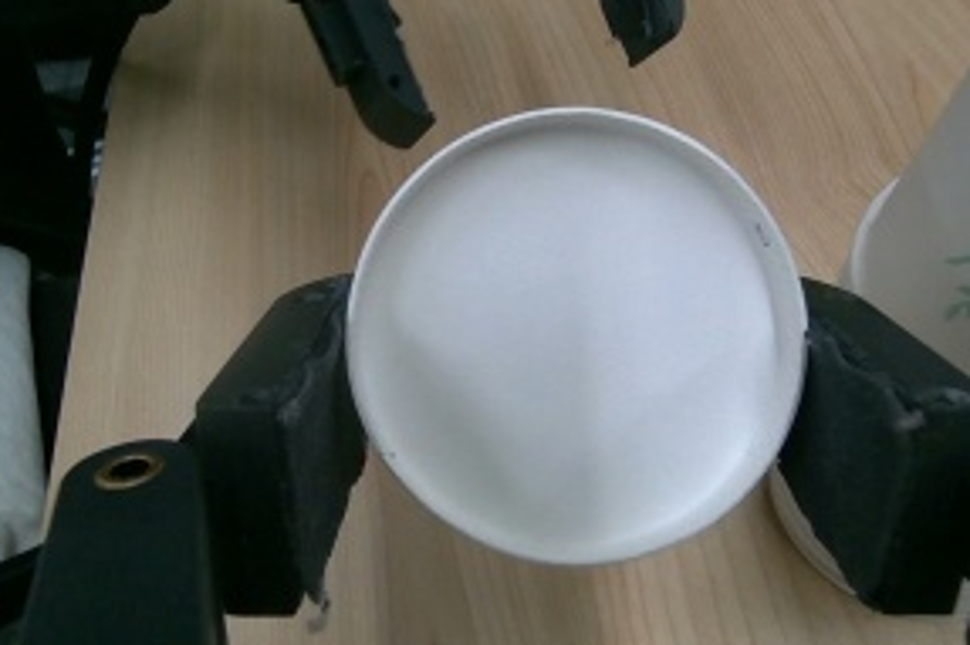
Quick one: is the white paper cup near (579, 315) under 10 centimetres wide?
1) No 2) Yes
2
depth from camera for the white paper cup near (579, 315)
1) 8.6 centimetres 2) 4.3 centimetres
1
